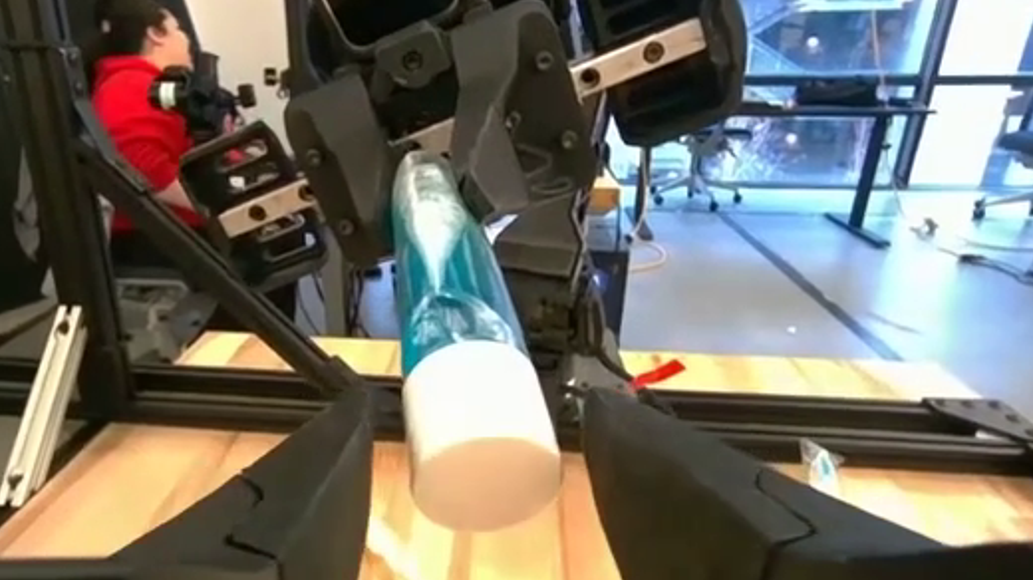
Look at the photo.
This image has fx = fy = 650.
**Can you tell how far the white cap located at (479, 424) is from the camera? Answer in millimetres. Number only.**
86

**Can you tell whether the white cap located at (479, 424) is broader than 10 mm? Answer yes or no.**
Yes

